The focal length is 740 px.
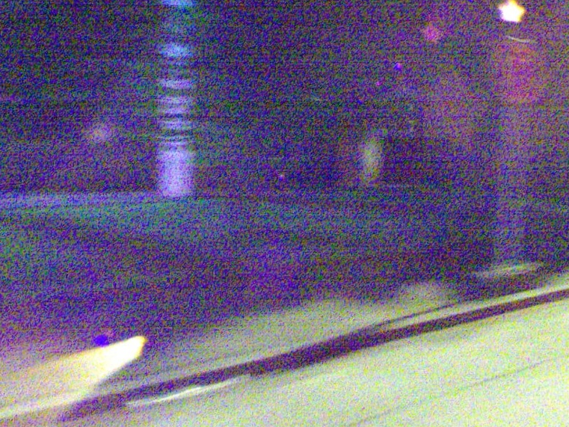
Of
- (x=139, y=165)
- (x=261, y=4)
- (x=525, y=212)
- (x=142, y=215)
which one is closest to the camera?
(x=261, y=4)

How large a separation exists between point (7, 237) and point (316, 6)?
15.0 ft

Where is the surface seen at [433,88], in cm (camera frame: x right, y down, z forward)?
(238, -192, 1168)

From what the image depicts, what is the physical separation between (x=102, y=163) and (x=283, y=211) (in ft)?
25.8

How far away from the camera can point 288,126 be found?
8886 mm

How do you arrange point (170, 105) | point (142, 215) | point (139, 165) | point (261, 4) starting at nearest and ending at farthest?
point (261, 4)
point (170, 105)
point (142, 215)
point (139, 165)

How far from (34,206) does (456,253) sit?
640 centimetres

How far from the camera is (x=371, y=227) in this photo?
36.2ft

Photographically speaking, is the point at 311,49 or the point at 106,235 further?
the point at 106,235

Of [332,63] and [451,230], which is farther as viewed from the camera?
[451,230]

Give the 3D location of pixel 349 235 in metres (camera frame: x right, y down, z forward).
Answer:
(0.90, 0.28, 10.34)

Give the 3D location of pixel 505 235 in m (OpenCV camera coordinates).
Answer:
(3.34, 0.31, 11.20)

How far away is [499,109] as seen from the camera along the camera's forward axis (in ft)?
38.2

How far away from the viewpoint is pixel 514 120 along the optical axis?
37.4ft

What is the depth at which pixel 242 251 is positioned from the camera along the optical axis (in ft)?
29.8

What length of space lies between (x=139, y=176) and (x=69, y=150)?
76.8 inches

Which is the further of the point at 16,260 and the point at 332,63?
the point at 332,63

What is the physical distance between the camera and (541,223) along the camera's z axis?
486 inches

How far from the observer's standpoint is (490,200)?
14.1 m

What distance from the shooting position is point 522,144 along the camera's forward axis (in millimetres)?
11544

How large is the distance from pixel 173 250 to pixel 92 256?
0.93 m

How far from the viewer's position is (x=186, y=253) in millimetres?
8906

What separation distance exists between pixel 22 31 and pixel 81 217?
4.76m
